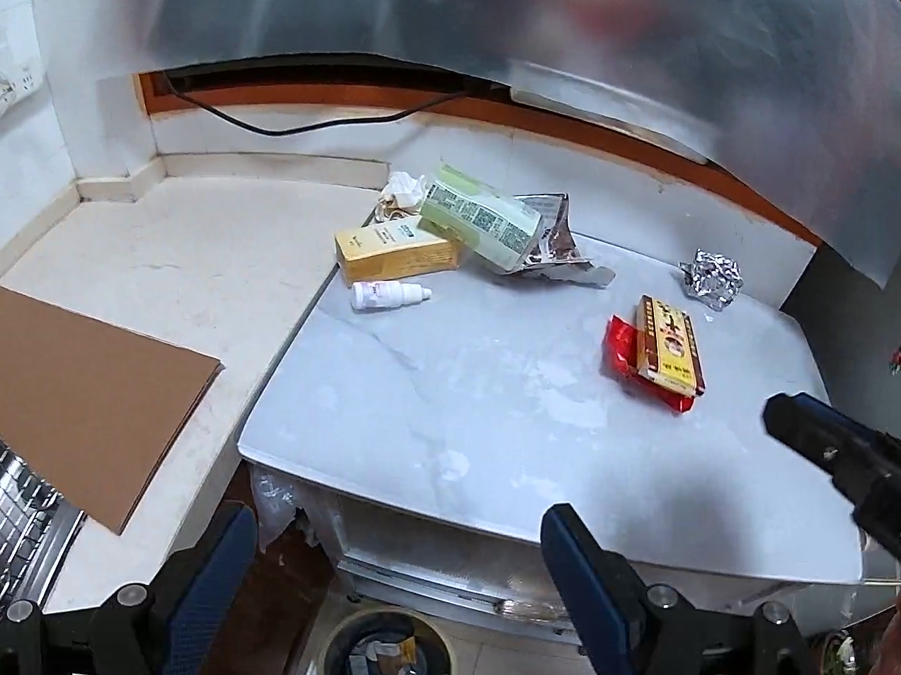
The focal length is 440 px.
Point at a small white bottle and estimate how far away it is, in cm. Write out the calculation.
Position in the image: (388, 295)
Opposite edges: (350, 297), (431, 294)
Span in the image = √((431 - 350)² + (297 - 294)²) = 81 px
Physical span ≈ 7.6 cm
Distance from the camera = focal length · physical span / span in the image = 440 · 7.6 / 81 = 41.3 cm
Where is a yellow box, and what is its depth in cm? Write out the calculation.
Position in the image: (398, 256)
Opposite edges: (337, 259), (448, 239)
Span in the image = √((448 - 337)² + (259 - 239)²) = 113 px
Physical span ≈ 10.5 cm
Distance from the camera = focal length · physical span / span in the image = 440 · 10.5 / 113 = 40.9 cm
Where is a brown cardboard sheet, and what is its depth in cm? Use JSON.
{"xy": [73, 401], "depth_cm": 31.5}
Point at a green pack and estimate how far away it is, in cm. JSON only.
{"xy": [476, 221], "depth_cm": 36.1}
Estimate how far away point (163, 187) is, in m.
0.554
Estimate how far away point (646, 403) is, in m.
0.346
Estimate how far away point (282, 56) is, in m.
0.393
